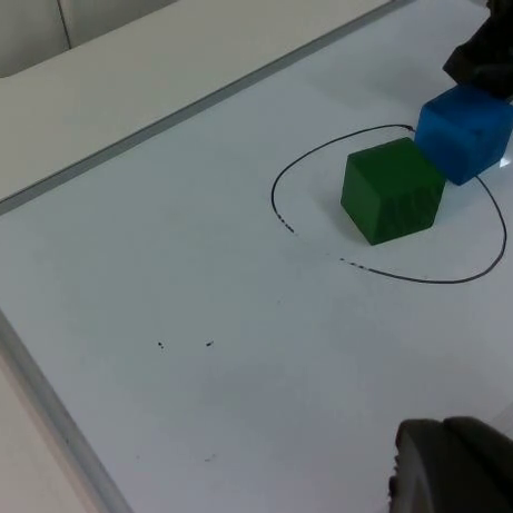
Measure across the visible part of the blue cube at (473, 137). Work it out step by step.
True size ≈ 6.8 cm
Opposite edges: (445, 92), (491, 165)
Apparent size = √((491 − 445)² + (165 − 92)²) = 86 px
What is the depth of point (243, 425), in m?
0.417
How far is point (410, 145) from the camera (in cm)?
48.9
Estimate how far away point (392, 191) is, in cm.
46.3
